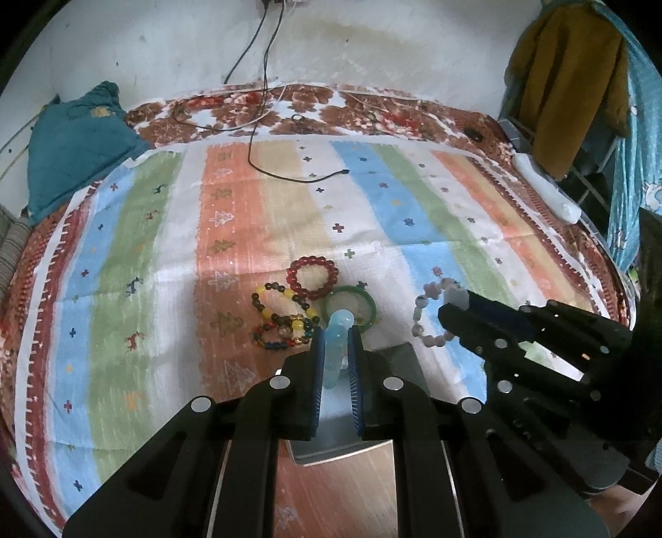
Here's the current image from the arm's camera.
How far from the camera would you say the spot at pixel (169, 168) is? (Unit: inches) Its depth is about 18 in.
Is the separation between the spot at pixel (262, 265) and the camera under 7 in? No
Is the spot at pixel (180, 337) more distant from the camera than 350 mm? No
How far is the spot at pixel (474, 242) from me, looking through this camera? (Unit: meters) That's 0.47 m.
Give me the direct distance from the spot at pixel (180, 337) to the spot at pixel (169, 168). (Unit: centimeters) Around 41 cm.
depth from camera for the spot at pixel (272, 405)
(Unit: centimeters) Around 7 cm.
